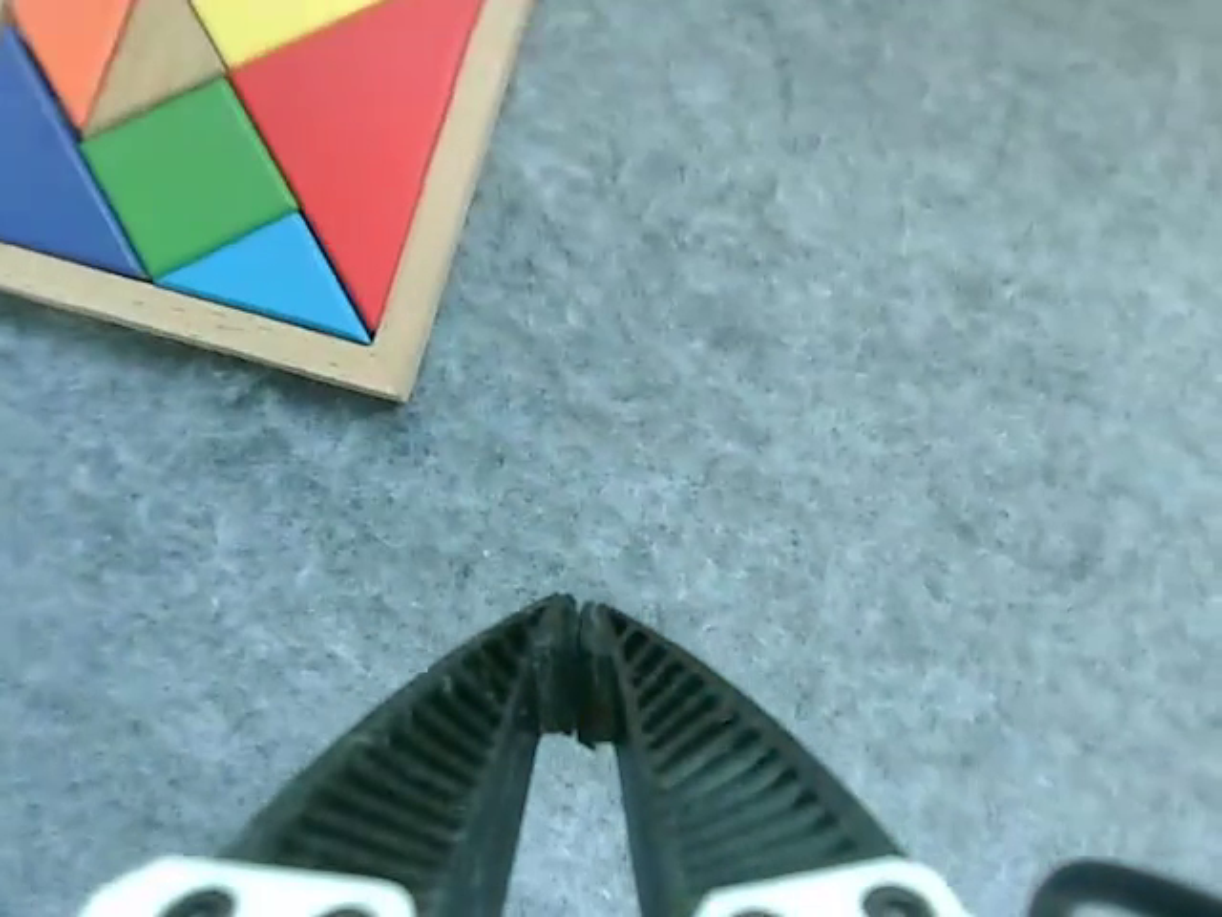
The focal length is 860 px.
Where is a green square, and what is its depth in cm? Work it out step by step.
Location: (188, 176)
Edge pixels: (117, 212), (260, 140)
Size in pixels = √((260 - 117)² + (212 - 140)²) = 160 px
Actual size ≈ 3.4 cm
Distance = focal length · actual size / size in pixels = 860 · 3.4 / 160 = 18.3 cm
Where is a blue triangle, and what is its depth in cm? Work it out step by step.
Location: (273, 272)
Edge pixels: (263, 313), (292, 214)
Size in pixels = √((292 - 263)² + (313 - 214)²) = 103 px
Actual size ≈ 2.3 cm
Distance = focal length · actual size / size in pixels = 860 · 2.3 / 103 = 19.2 cm
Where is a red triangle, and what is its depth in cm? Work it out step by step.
Location: (350, 100)
Edge pixels: (246, 108), (426, 165)
Size in pixels = √((426 - 246)² + (165 - 108)²) = 189 px
Actual size ≈ 4.1 cm
Distance = focal length · actual size / size in pixels = 860 · 4.1 / 189 = 18.7 cm
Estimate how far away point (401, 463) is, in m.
0.196
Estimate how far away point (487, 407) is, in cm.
20.0
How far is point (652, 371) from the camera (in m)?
0.204
